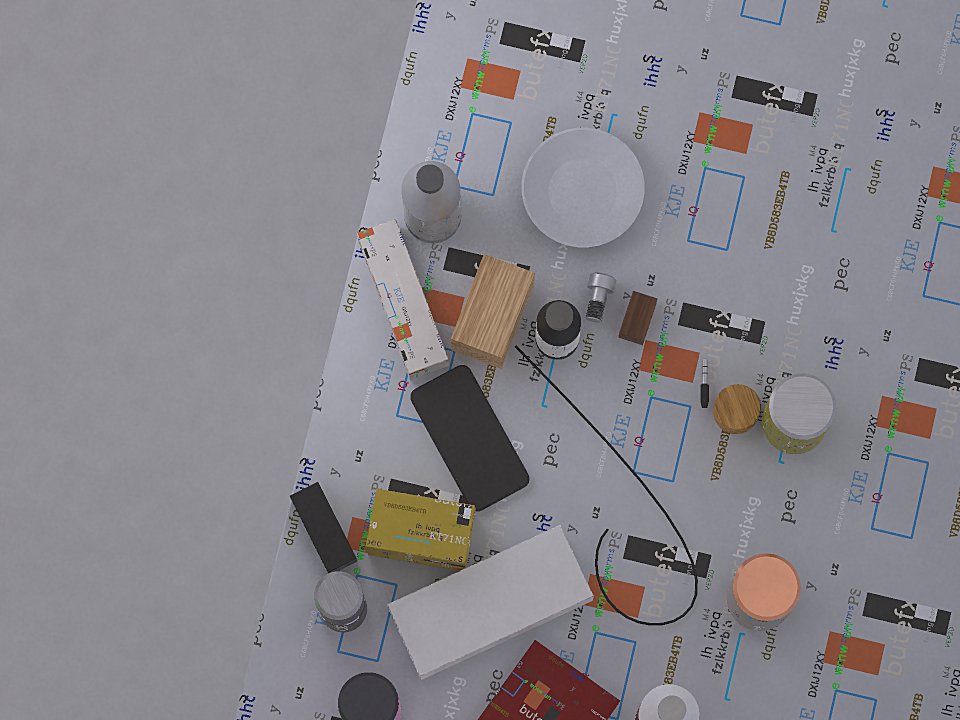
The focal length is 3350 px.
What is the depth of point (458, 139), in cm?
386.0
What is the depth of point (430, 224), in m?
3.74
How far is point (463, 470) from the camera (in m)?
3.78
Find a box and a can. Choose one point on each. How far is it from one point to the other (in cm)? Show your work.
Box: at (420, 530), depth ~ 370.0 cm
Can: at (763, 592), depth ~ 365.0 cm
Gap across the image ~ 38.0 cm
Depth gap = 370.0 - 365.0 = 5.0 cm
Straight-line distance = sqrt(gap across the image**2 + depth gap**2) = sqrt(38.0**2 + 5.0**2) = 38.3 cm
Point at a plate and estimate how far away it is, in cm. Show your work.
Pixel: (583, 187)
Edge pixels: (522, 187), (644, 187)
Span in pixels = 644 - 522 = 122 px
Actual span ~ 13.9 cm
Depth = focal length * actual span / span in pixels = 3350 * 13.9 / 122 = 381.7 cm
